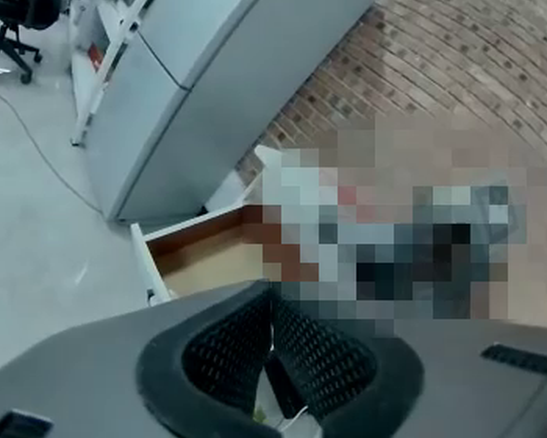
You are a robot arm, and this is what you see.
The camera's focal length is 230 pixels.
The distance from the camera to pixel 121,53 is 33.1 in.
From where the picture was taken, pixel 211,190 is about 51.0 in away.
The depth of pixel 157,210 is 43.3 in.
Of pixel 66,144 and pixel 71,88, the camera is closer to pixel 66,144.
Pixel 53,99 lies at roughly 41.8 in from the camera.
